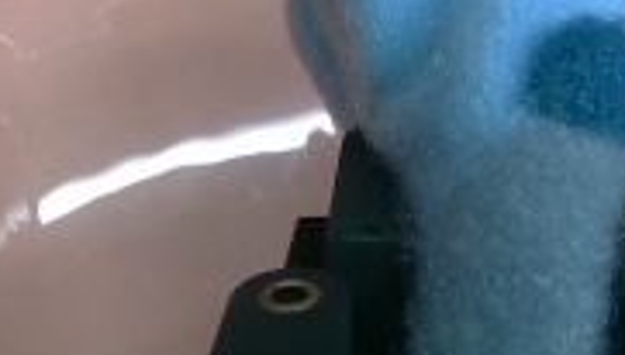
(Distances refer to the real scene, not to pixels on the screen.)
**Question:** What distance is there between point <509, 242> and point <557, 342>? Tell me briefly.
**Answer:** Best guess: 11 millimeters.

**Question:** What depth does the camera see point <91, 74> at? Tell me briefly.
**Answer:** Maybe 192 millimeters.

**Question:** Say whether point <122, 191> is located less than 110 millimeters from the camera that shot this.
**Answer:** Nope.

**Question:** How far is it from point <122, 191> over to point <519, 349>? Answer in a sentence.
**Answer:** My estimate is 129 millimeters.

**Question:** Next, the distance between point <350, 277> and point <36, 291>. Answer in a sentence.
**Answer:** That's roughly 116 millimeters.

